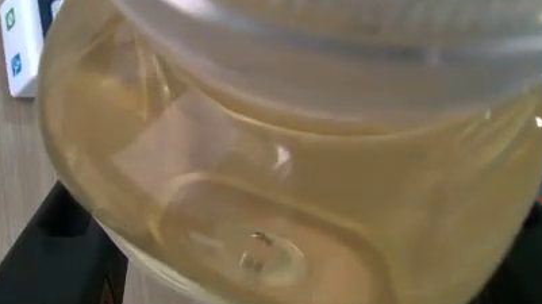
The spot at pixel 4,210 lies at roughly 13.7 inches from the camera.
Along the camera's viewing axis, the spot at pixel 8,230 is 13.6 inches out.
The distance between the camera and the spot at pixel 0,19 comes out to 15.3 inches.
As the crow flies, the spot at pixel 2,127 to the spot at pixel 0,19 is 4.3 inches.
